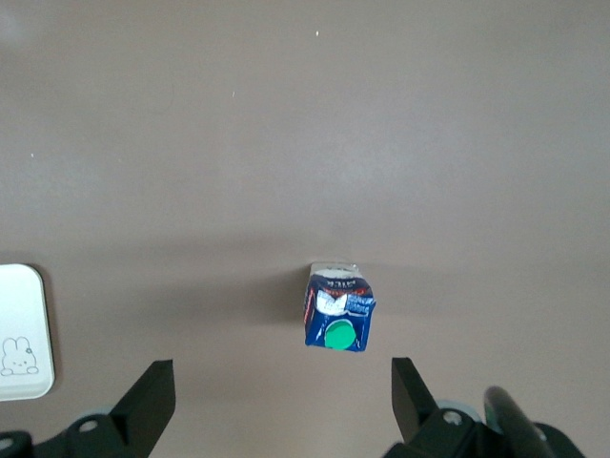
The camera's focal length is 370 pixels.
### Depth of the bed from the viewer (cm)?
not in this picture

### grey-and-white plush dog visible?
no

### The spot at pixel (47, 340) — depth (cm)?
58.9 centimetres

### Point to the green cap.
(338, 337)

